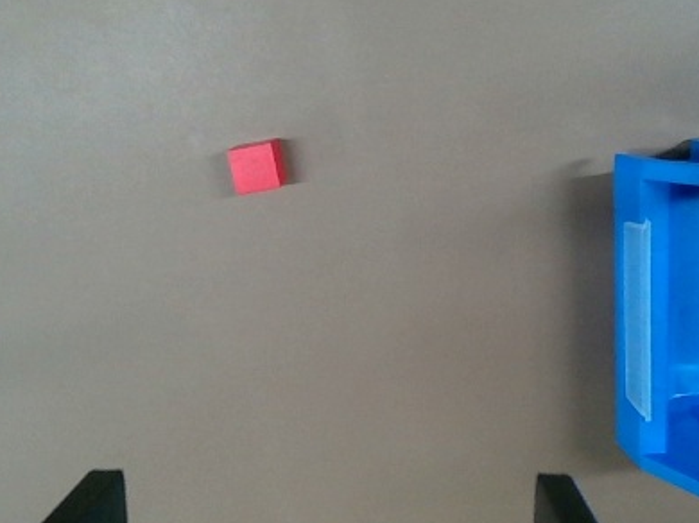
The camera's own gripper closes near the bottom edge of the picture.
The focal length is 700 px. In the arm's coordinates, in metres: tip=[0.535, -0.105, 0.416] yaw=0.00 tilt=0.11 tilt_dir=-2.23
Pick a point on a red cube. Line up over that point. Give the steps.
Red cube: pixel (257, 163)
Going straight down, the gripper lands at: (396, 241)
Gap right in the picture ≈ -0.105 m
Gap up in the picture ≈ 0.067 m
Picture right, in the arm's axes = (cos(yaw), sin(yaw)) = (cos(0.00), sin(0.00)) = (1.000, 0.000)
Picture up, in the arm's axes = (-sin(yaw), cos(yaw)) = (0.000, 1.000)
Move = gap right × picture right + gap up × picture up = -0.105 × (1.000, 0.000) + 0.067 × (0.000, 1.000) = (-0.105, 0.067) m
Target = tip + move = (0.535, -0.105) + (-0.105, 0.067) = (0.430, -0.038) m
Distance to move = √((-0.105)² + 0.067²) = 0.125 m
Already lined up (within 0.02 m)? 0.125 ≥ 0.02, so no
